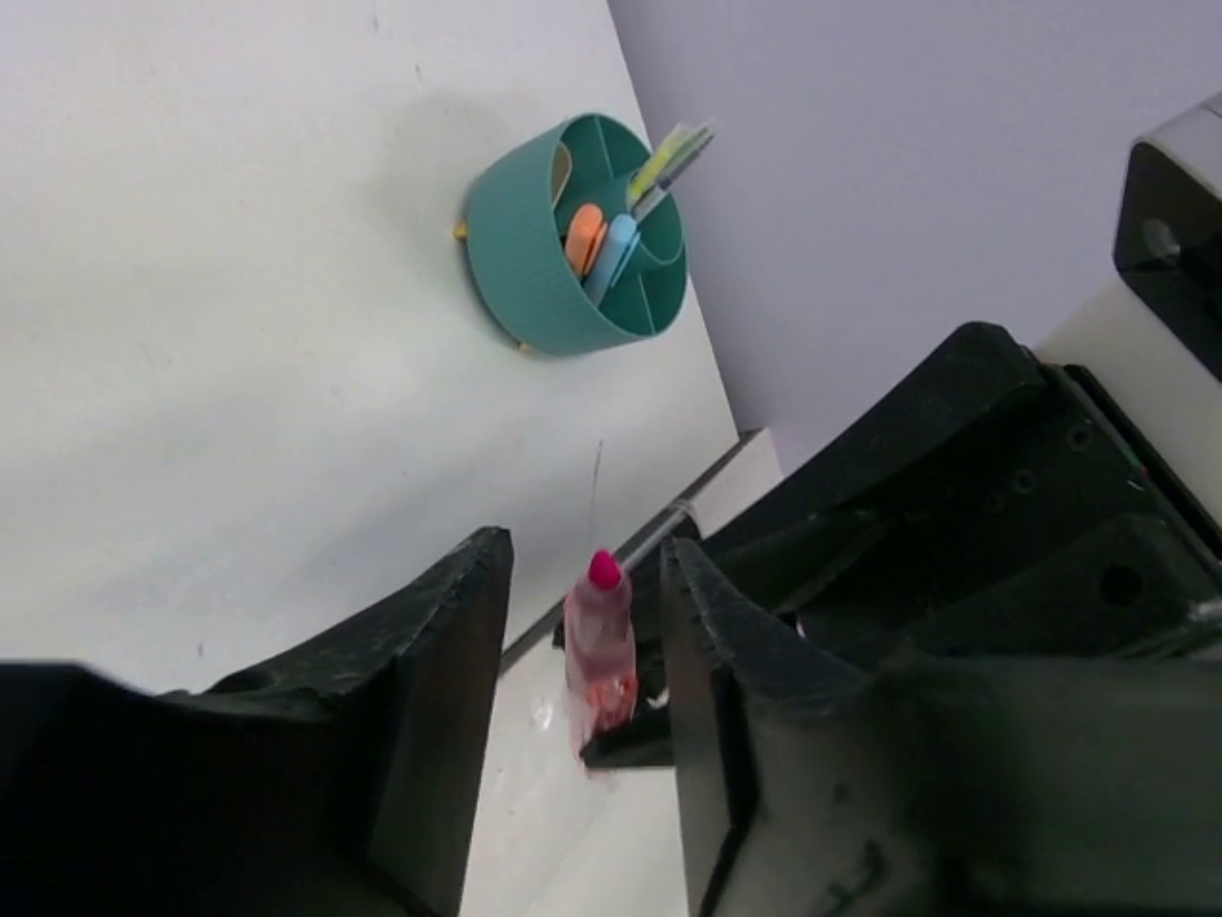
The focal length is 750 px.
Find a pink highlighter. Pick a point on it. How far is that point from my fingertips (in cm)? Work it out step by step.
Where the fingertips would meet: pixel (580, 549), depth ≈ 14.9 cm
Pink highlighter: pixel (600, 640), depth ≈ 15.0 cm
Forward = object depth − fingertip depth = 15.0 − 14.9 = 0.1 cm
Right of the fingertips ≈ 0.4 cm
Down from the fingertips ≈ 1.8 cm
Straight-line distance = √(forward² + right² + down²) = √(0.1² + 0.4² + 1.8²) = 1.8 cm
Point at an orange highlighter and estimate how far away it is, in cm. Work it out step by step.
Location: (587, 228)
Edge pixels: (573, 270), (595, 204)
Apparent size = √((595 − 573)² + (270 − 204)²) = 70 px
Physical size ≈ 4.0 cm
Depth = focal length × physical size ÷ apparent size = 750 × 4.0 ÷ 70 = 42.9 cm
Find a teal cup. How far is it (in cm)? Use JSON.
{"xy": [527, 285], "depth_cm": 46.5}
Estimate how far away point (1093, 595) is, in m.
0.135
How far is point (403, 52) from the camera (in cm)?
48.2
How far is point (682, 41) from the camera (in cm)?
69.8
